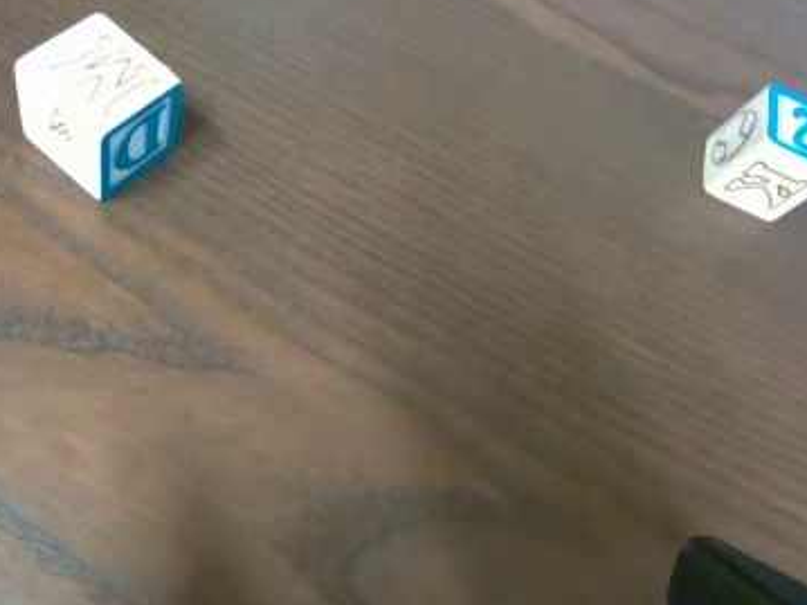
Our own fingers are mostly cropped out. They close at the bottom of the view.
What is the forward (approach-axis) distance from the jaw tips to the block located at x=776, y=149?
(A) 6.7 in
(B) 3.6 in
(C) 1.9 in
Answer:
(A)
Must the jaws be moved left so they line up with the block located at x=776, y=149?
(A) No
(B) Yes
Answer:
(A)
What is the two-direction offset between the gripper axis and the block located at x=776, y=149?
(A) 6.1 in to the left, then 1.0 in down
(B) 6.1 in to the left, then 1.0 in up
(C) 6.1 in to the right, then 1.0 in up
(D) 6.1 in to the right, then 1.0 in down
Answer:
(C)
